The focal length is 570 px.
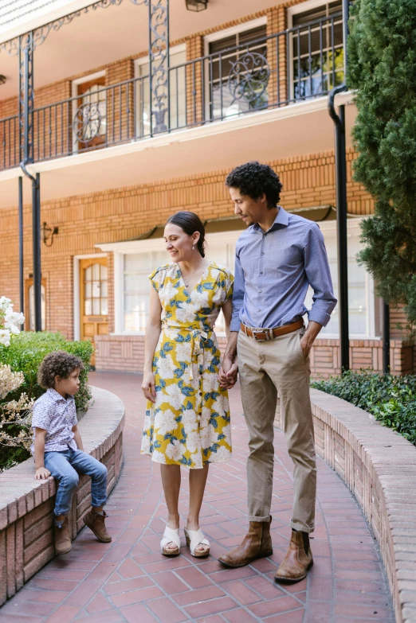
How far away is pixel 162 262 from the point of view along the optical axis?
37.6ft

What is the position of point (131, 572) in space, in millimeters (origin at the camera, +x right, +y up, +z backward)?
(-366, -1257, -2748)

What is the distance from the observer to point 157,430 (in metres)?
2.89

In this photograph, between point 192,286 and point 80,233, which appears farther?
point 80,233

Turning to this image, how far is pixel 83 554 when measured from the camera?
3.01 m

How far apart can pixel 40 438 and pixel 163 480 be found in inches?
27.3

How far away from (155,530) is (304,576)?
99 cm

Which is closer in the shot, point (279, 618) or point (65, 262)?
point (279, 618)

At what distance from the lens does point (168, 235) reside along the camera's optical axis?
2920 millimetres

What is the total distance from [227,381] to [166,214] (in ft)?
29.6

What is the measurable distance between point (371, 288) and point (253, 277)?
270 inches

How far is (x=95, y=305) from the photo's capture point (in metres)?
13.1

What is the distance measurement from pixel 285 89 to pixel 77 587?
9325 millimetres

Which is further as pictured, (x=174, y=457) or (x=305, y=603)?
(x=174, y=457)

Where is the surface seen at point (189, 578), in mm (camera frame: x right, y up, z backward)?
(-88, -1252, -2672)

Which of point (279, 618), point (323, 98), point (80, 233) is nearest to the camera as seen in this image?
point (279, 618)

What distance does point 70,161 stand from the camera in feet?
32.8

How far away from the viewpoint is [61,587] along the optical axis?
2646 millimetres

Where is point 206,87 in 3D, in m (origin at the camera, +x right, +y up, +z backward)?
(-0.02, 4.33, -11.05)

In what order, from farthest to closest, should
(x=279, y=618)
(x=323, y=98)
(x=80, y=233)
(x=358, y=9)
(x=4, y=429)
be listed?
1. (x=80, y=233)
2. (x=323, y=98)
3. (x=358, y=9)
4. (x=4, y=429)
5. (x=279, y=618)

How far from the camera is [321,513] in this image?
3.54 metres

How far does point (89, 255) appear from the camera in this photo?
42.3ft

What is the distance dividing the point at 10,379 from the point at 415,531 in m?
2.37
